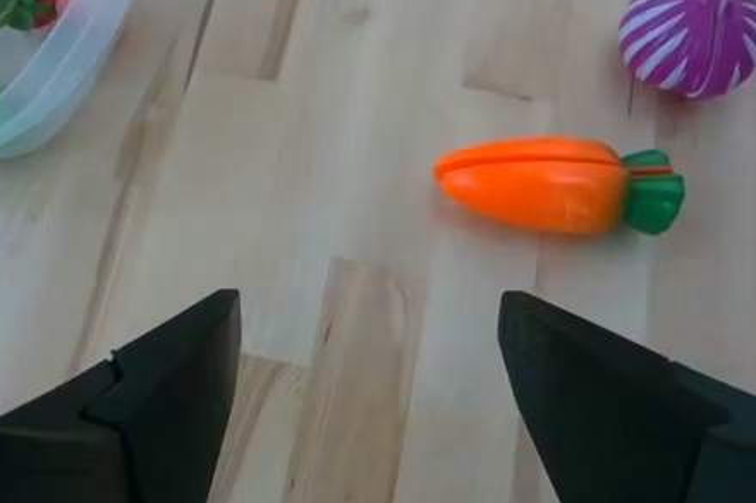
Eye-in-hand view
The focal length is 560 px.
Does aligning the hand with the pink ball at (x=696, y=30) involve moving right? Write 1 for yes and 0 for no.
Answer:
1
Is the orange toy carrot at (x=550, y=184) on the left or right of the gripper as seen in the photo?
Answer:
right
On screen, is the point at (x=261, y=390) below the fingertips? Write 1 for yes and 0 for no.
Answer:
1
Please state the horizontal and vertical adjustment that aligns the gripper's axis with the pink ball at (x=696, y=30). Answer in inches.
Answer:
5.5 right, then 2.0 up
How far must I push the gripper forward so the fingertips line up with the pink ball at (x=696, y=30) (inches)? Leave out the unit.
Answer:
5.4
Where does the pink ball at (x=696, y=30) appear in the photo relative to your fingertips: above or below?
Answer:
above
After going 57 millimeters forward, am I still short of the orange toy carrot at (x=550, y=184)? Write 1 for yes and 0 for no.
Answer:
1
